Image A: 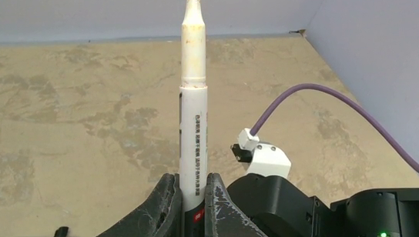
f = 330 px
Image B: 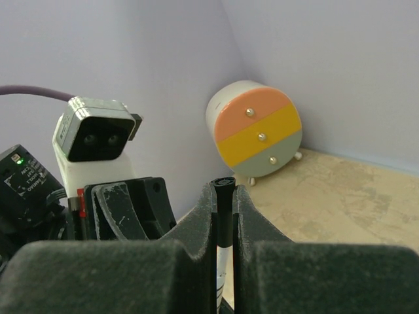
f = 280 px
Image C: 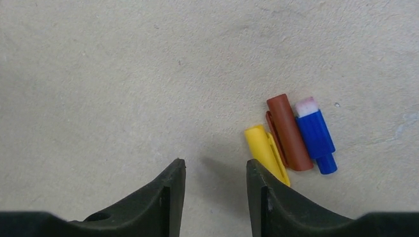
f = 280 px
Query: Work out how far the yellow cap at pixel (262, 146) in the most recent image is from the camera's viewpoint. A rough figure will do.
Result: 148 mm.
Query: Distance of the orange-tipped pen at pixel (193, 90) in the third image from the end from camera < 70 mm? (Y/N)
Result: N.
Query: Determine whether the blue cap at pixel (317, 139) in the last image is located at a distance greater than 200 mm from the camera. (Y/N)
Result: N.
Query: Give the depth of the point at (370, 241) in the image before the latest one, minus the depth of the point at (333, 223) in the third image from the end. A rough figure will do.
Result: 236 mm.
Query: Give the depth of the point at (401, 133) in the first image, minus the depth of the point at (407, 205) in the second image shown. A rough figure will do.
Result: 232 mm.
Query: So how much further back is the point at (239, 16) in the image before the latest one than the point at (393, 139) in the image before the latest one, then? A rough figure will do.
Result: 174 mm.
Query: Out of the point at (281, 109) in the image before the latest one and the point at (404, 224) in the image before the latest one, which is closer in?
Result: The point at (404, 224) in the image before the latest one.
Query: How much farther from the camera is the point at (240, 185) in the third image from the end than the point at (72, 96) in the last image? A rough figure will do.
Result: 92 mm.
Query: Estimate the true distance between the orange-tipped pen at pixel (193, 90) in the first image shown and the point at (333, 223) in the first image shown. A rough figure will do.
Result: 218 mm.
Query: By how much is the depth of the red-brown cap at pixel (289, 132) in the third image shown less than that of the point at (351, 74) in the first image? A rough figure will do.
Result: 716 mm.
